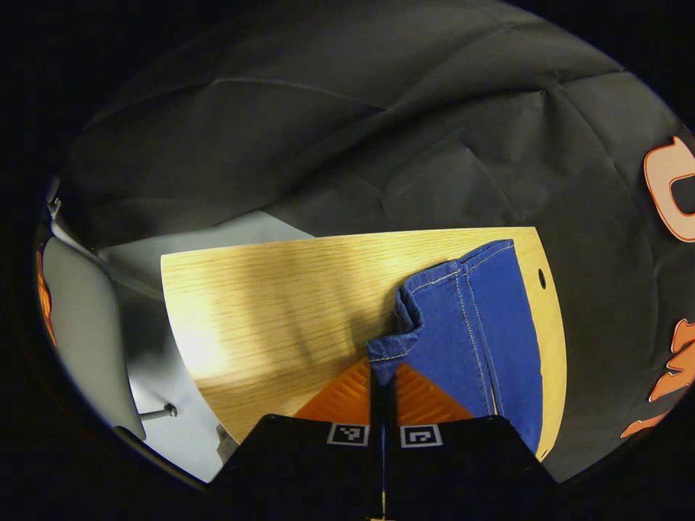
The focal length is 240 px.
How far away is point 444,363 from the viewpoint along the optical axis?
16.4 cm

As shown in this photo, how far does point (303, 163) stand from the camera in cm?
59.7

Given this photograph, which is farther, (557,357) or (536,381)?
(557,357)

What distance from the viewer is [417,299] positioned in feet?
0.571

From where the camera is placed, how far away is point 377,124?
0.466m

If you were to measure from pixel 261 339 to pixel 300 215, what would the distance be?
99.8 centimetres

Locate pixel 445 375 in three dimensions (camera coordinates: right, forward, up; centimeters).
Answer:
(7.9, 15.9, -11.1)

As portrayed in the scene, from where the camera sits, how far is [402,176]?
792 millimetres

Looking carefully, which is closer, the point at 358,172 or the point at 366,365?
the point at 366,365

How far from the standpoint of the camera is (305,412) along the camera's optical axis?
80 millimetres

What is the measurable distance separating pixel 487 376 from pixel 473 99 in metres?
0.710

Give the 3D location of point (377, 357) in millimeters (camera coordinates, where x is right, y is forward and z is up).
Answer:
(17, 133, -70)

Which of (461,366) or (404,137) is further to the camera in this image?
(404,137)

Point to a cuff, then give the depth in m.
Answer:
(394, 347), 0.139 m

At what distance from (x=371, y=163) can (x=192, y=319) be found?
32.71 inches

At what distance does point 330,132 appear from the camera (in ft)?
1.558

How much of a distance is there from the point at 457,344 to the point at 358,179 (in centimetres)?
83.7

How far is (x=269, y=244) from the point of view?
14.0 cm
